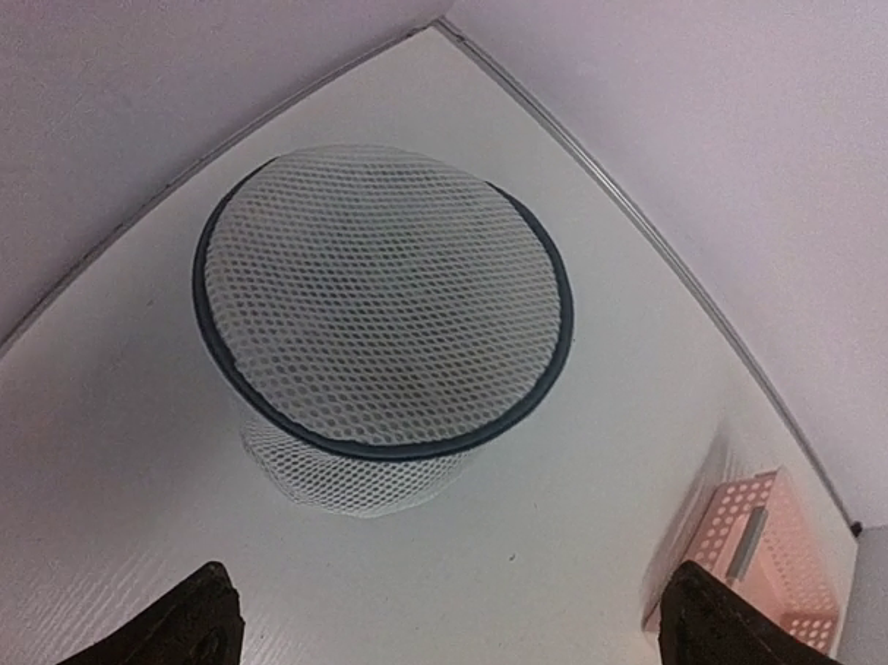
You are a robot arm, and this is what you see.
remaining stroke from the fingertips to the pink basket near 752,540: 185 mm
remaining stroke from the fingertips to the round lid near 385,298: 129 mm
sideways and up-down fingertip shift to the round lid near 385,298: 28 mm to the left; 17 mm up
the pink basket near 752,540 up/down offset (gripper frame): 216 mm down
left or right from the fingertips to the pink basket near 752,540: right
